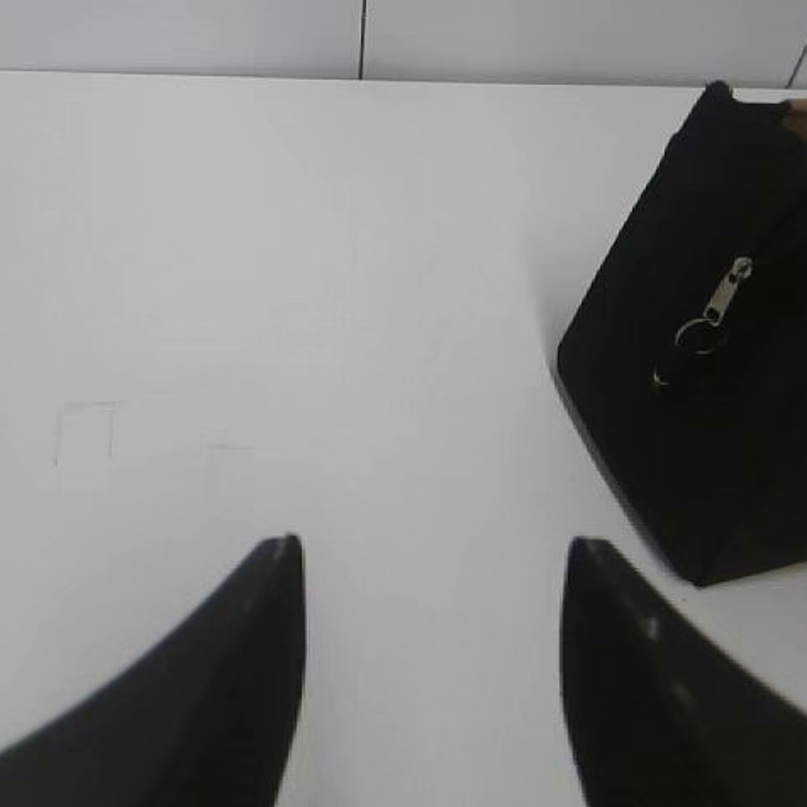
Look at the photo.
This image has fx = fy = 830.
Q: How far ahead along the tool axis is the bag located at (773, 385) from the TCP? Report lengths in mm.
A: around 192 millimeters
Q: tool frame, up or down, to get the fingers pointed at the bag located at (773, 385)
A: down
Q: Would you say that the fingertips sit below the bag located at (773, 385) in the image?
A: yes
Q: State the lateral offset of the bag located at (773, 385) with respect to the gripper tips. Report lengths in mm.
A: right by 129 millimeters
